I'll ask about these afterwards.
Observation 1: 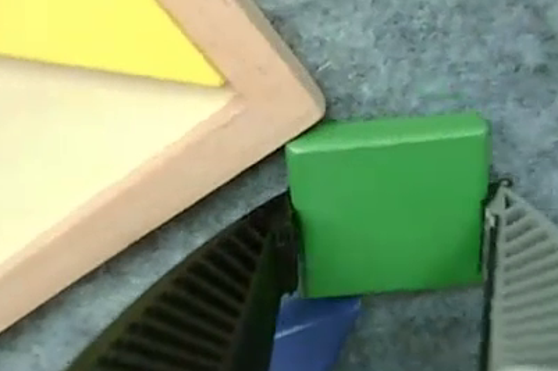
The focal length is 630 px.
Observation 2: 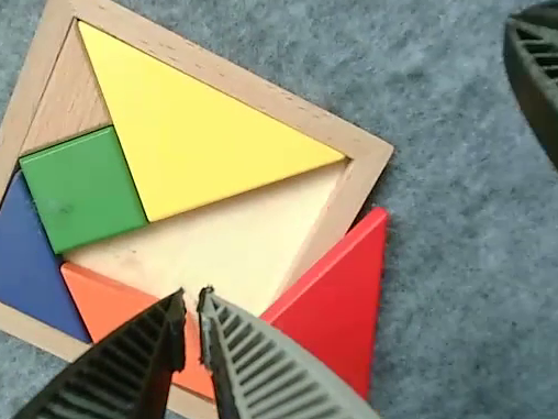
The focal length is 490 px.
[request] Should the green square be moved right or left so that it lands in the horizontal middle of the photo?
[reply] Right.
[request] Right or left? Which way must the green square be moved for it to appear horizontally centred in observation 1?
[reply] Left.
